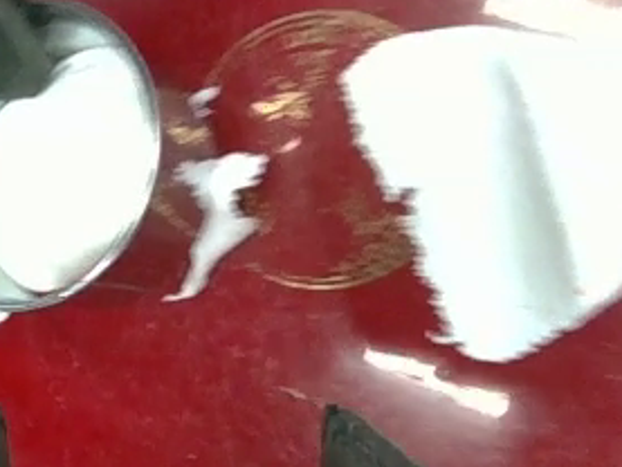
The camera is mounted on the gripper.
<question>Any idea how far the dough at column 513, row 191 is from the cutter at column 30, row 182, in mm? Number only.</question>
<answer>116</answer>
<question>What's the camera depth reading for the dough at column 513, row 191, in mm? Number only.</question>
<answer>240</answer>
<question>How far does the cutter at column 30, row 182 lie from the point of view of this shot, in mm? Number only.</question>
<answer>235</answer>
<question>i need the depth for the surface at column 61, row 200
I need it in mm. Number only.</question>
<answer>234</answer>
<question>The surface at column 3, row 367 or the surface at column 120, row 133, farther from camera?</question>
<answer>surface at column 3, row 367</answer>
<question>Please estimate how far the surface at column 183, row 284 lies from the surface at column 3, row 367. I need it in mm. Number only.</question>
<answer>67</answer>
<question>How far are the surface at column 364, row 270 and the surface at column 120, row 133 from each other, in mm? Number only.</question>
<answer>71</answer>
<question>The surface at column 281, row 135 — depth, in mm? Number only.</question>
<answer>256</answer>
